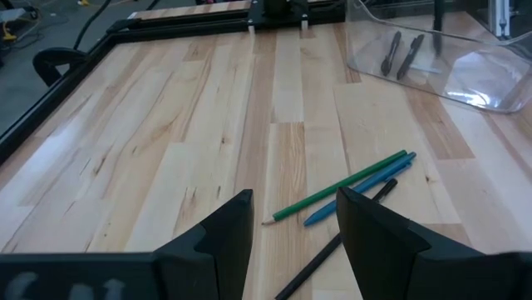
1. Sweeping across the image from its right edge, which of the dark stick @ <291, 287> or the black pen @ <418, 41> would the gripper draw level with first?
the black pen
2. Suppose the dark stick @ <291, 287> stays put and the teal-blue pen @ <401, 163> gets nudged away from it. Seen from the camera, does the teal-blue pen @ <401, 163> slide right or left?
right
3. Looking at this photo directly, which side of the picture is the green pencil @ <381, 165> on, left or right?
right
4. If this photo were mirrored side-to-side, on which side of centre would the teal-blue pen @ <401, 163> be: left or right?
left
